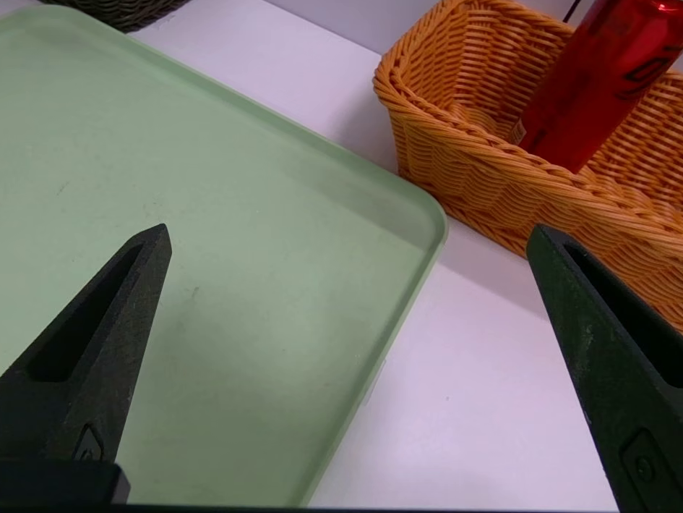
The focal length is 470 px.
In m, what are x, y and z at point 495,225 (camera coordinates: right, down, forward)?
(0.103, -0.021, 0.326)

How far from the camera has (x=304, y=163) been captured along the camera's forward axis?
0.34m

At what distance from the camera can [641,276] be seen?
28.5 cm

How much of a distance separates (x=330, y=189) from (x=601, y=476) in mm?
228

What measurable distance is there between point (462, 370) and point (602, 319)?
19.1 centimetres

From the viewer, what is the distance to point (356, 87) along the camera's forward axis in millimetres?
419

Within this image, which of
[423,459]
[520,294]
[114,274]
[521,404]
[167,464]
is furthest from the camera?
[520,294]

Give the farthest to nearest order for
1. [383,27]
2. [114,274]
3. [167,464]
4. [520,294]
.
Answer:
[383,27] → [520,294] → [167,464] → [114,274]

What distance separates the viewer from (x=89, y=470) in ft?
0.18

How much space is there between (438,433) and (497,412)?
3.8 cm

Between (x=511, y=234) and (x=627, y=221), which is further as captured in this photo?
(x=511, y=234)

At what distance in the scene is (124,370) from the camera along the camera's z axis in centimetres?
8.6

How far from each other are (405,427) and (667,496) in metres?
0.18

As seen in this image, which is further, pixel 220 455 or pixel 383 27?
pixel 383 27

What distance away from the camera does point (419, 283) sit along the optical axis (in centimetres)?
29.0

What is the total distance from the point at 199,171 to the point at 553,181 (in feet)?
0.71

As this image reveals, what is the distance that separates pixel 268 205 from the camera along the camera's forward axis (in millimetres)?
309

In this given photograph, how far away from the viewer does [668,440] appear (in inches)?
2.79

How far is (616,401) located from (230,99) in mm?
339

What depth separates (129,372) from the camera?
88 millimetres

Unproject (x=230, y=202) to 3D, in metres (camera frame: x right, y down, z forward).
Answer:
(-0.073, -0.036, 0.303)

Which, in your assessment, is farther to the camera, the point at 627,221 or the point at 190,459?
the point at 627,221

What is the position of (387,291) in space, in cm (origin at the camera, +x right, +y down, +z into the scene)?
(2.7, 2.1, 28.8)
